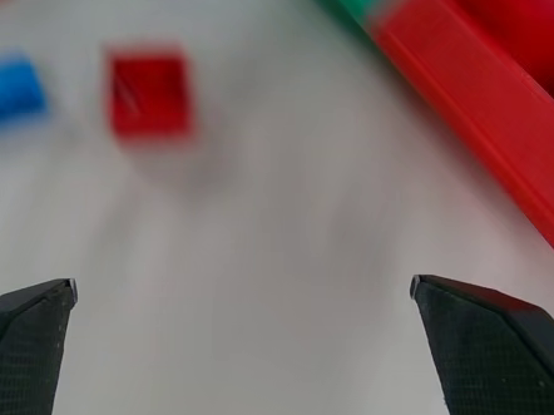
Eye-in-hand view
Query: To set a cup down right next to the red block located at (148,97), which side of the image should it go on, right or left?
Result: left
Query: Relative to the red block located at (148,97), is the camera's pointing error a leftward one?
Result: no
